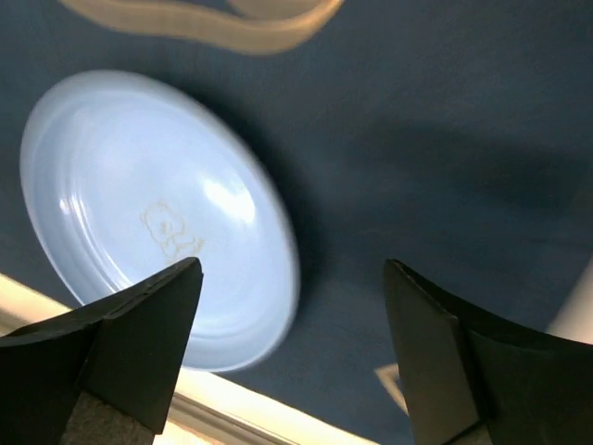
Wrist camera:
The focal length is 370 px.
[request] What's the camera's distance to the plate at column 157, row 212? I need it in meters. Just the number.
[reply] 0.252
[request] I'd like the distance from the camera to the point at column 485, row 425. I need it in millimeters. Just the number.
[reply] 69
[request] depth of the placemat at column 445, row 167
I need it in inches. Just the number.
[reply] 7.0
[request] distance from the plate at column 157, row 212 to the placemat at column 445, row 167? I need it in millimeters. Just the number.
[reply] 187
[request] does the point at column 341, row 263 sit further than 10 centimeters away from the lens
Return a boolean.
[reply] True
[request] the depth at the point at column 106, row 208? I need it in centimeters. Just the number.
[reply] 26.5
